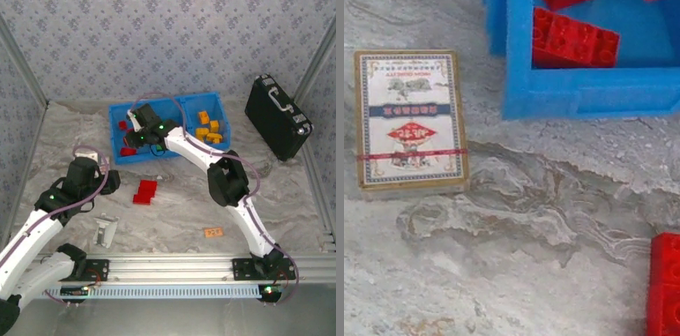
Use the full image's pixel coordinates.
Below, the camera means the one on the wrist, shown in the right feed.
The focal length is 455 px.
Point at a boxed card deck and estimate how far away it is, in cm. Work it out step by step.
Location: (411, 120)
Edges: (358, 122), (462, 119)
Size in pixels = √((462 - 358)² + (122 - 119)²) = 104 px
Actual size ≈ 5.7 cm
Depth = focal length × actual size / size in pixels = 455 × 5.7 / 104 = 24.9 cm
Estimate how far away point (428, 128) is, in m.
0.26
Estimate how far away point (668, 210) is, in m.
0.30
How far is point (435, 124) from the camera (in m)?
0.26
